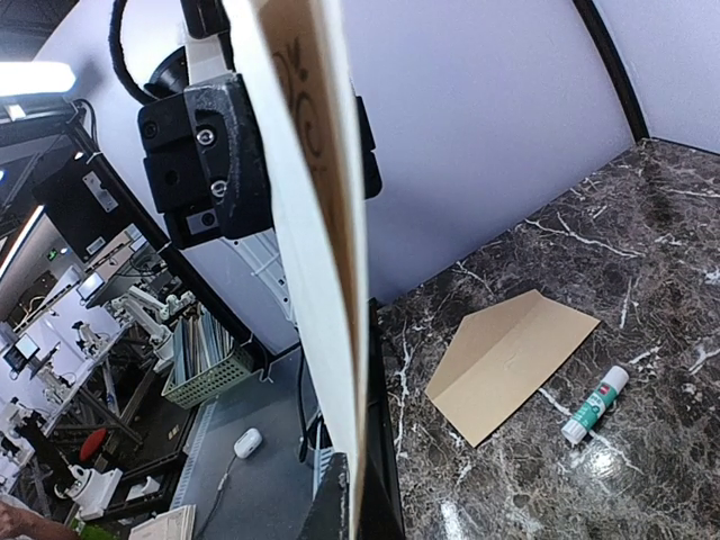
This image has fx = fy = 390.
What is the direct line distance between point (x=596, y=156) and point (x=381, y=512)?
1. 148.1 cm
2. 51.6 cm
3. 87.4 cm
3.
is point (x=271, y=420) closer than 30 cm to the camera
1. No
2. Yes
1.
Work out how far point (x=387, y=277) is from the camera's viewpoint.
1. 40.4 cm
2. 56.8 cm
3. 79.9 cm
3.
